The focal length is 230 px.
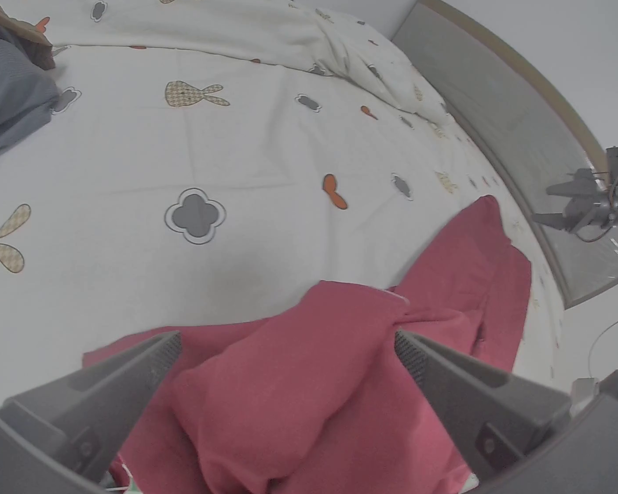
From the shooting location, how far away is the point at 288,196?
21.4 cm

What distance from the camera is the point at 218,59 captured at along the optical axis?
279mm

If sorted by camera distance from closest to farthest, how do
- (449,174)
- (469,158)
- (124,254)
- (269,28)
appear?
(124,254) → (269,28) → (449,174) → (469,158)

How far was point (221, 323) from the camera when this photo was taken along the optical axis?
0.143m

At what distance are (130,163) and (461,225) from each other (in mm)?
414

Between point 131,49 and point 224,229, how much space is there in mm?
362

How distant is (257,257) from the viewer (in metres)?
0.174

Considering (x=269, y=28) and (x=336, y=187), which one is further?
(x=269, y=28)

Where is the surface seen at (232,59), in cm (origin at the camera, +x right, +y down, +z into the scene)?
(-12.4, -31.7, 29.5)

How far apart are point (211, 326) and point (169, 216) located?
89 mm

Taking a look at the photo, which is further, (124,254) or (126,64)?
(126,64)

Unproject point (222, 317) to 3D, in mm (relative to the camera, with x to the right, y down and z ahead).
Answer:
(-57, 48, 144)

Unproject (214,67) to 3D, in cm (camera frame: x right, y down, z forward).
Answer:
(-13.9, -27.0, 26.3)

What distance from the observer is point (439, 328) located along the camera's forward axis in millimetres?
160

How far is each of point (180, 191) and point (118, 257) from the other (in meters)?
0.072

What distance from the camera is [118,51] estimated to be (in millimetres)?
197

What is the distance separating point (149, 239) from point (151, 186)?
0.160ft

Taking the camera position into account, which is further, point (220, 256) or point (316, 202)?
point (316, 202)

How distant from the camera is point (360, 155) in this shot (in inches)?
11.95

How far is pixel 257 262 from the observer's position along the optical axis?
0.172 m

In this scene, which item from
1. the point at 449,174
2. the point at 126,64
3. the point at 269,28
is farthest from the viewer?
the point at 449,174

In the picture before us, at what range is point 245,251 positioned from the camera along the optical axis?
171mm

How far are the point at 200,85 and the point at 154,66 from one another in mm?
85
